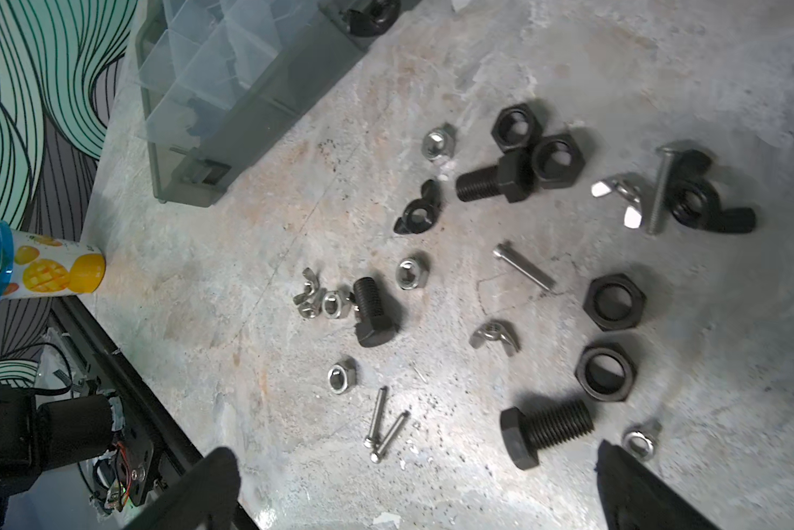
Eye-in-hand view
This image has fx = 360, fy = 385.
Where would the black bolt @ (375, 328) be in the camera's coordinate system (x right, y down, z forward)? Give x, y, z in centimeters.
(-1.9, 3.8, 22.0)

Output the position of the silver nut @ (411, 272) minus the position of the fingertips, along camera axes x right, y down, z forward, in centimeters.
(0.3, -4.4, 14.0)

